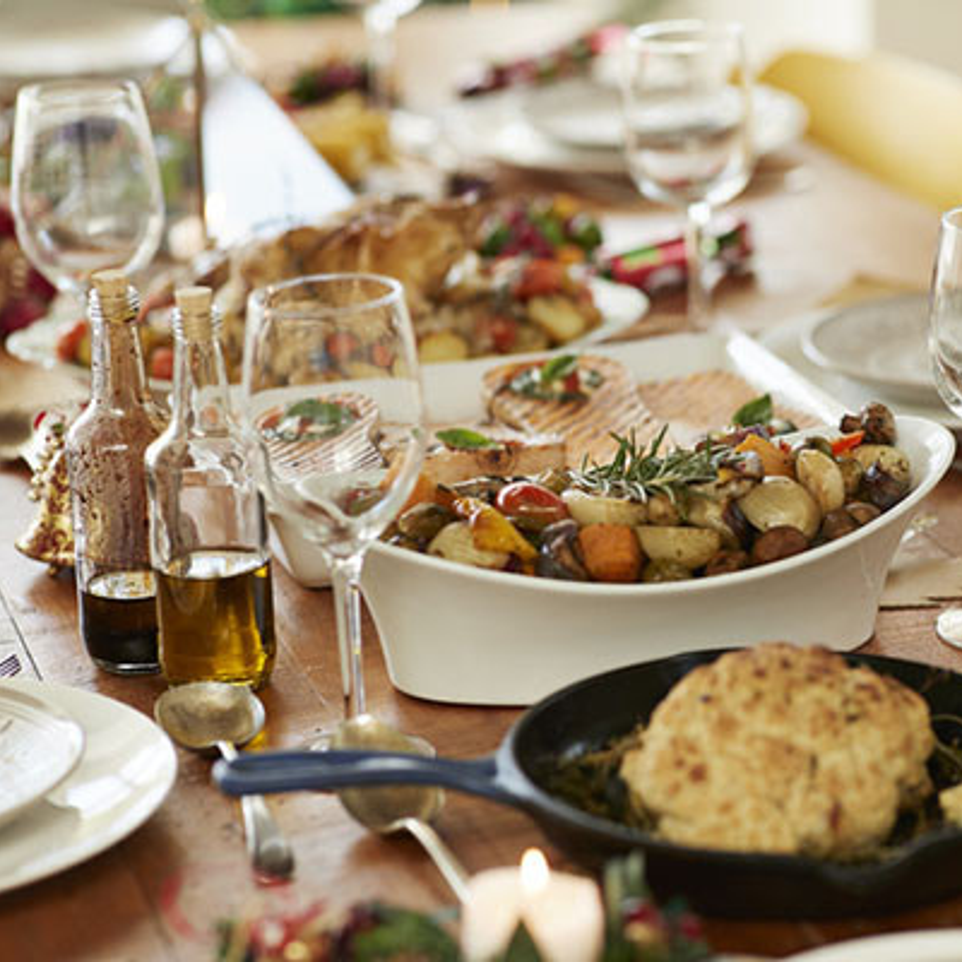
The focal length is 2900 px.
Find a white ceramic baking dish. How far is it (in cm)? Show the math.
Pixel: (621, 619)
Edges: (304, 580), (948, 465)
Span in the image = sqrt((948 - 304)**2 + (580 - 465)**2) = 654 px
True span ~ 31.0 cm
Depth = focal length * true span / span in the image = 2900 * 31.0 / 654 = 137.5 cm
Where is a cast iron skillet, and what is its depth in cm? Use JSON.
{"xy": [720, 869], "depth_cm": 116.2}
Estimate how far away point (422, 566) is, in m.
1.357
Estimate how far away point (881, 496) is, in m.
1.430
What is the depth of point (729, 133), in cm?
196.9
